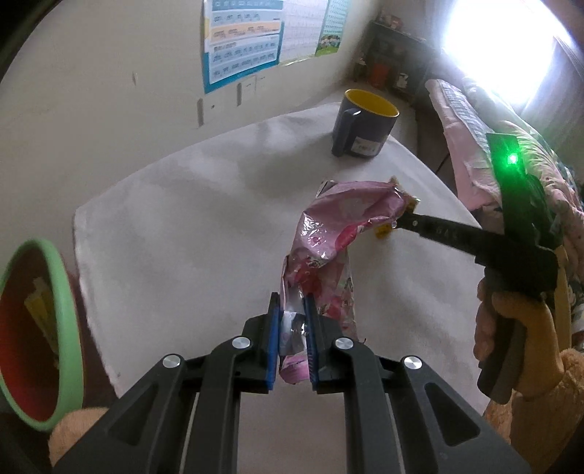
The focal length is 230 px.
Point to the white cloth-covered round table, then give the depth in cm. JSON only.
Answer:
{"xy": [175, 233], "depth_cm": 20.5}

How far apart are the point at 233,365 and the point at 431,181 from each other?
39.7cm

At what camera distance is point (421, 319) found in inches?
7.99

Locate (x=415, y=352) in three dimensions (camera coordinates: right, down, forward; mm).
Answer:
(123, 108, 184)

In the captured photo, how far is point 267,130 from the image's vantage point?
1.007 feet

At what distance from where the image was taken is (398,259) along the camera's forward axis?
0.235 m

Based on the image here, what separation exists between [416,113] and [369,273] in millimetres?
2099

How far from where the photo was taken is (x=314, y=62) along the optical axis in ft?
2.923

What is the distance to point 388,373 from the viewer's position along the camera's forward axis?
0.219 feet

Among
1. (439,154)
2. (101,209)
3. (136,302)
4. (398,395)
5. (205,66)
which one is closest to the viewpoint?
(398,395)

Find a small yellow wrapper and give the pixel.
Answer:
(383, 230)

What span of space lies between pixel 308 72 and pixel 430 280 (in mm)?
1164

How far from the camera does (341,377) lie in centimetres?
6.5

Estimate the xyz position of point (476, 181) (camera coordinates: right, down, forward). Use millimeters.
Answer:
(442, -153, 392)

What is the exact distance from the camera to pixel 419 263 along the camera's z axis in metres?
0.237

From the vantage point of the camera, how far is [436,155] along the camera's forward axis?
79.5cm

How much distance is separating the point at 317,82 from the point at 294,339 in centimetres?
142.0

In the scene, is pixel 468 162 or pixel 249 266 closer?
pixel 249 266

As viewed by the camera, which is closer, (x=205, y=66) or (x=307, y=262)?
(x=307, y=262)

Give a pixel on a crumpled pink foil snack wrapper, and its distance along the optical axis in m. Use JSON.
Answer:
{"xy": [330, 251], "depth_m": 0.119}
